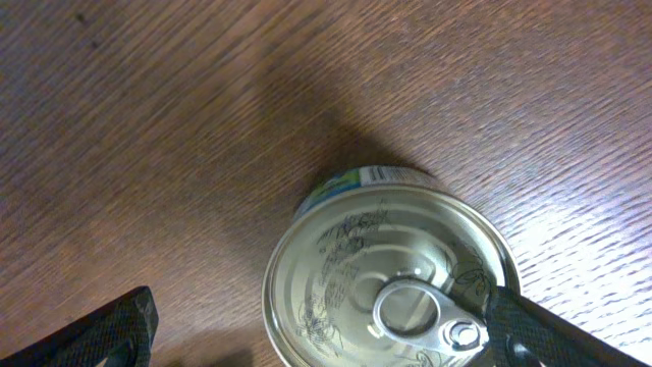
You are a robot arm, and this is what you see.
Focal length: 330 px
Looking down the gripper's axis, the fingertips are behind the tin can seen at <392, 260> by 0.006 m.
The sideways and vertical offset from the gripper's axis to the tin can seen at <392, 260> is 0.020 m right and 0.011 m up.
